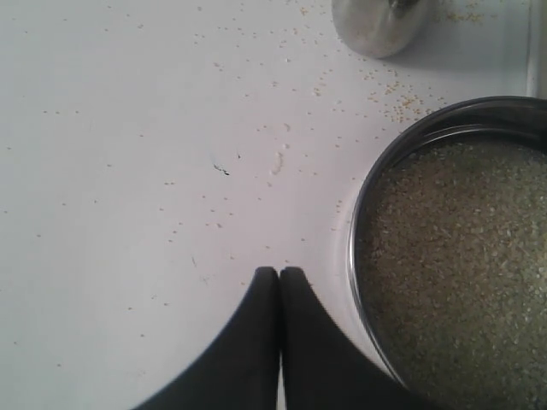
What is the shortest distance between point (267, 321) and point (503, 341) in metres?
0.246

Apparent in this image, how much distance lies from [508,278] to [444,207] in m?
0.059

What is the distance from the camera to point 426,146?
1.005 ft

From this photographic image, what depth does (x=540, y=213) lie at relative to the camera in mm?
292

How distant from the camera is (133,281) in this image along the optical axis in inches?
11.70

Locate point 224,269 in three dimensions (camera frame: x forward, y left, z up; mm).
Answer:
(297, 34, -59)

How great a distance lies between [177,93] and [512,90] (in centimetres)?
26.4

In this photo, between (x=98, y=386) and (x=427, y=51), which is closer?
(x=98, y=386)

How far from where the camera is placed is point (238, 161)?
0.321m

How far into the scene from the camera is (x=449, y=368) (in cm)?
26.5

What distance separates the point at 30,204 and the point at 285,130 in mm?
199

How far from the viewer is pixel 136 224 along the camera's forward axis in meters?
0.309

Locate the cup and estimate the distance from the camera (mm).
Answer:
(376, 30), 305 mm

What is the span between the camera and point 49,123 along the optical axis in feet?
1.103

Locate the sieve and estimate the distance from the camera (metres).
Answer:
(359, 213), 0.258 metres

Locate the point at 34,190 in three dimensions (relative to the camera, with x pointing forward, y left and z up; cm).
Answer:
(32.0, 17.9, -0.3)

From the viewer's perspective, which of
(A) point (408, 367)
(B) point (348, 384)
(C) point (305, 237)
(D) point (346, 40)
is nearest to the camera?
(B) point (348, 384)

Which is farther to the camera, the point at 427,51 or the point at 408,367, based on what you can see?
the point at 427,51

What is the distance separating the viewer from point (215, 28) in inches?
14.07
